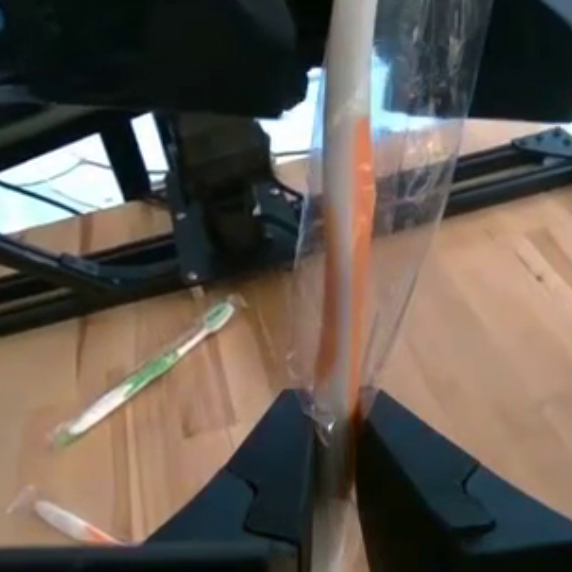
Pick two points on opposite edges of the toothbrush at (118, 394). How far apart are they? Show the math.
Real size ≈ 19.9 cm
Endpoints: (51, 446), (234, 305)
Size in the image = √((234 − 51)² + (446 − 305)²) = 231 px
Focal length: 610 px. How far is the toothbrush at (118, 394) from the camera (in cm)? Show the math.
Depth = focal length × real size ÷ size in the image = 610 × 19.9 ÷ 231 = 52.5 cm
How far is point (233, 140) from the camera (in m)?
0.536
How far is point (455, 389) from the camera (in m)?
0.479
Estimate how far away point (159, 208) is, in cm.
72.9
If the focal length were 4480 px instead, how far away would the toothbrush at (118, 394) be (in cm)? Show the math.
Depth = focal length × real size ÷ size in the image = 4480 × 19.9 ÷ 231 = 385.9 cm
